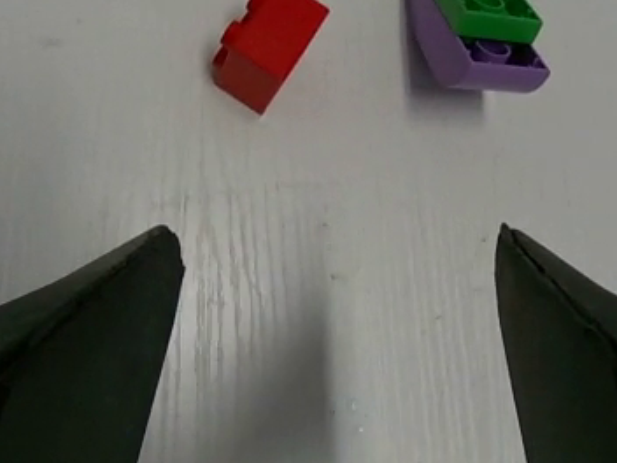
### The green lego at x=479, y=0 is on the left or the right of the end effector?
right

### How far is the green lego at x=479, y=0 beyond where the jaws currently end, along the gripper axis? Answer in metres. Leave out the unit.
0.123

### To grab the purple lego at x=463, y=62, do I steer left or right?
right

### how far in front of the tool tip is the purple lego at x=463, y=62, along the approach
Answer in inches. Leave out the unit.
3.6

